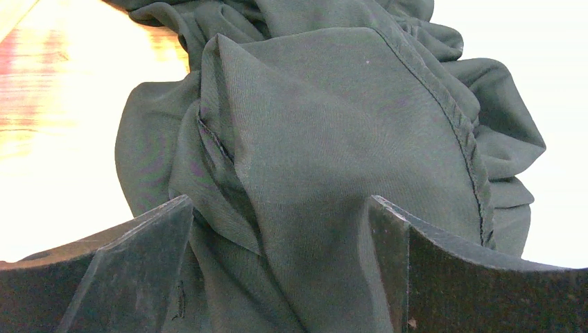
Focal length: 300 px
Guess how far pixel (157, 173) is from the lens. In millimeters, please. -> ~178 millimetres
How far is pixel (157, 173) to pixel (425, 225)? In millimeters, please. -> ~148 millimetres
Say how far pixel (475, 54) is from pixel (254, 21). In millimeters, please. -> ~239 millimetres
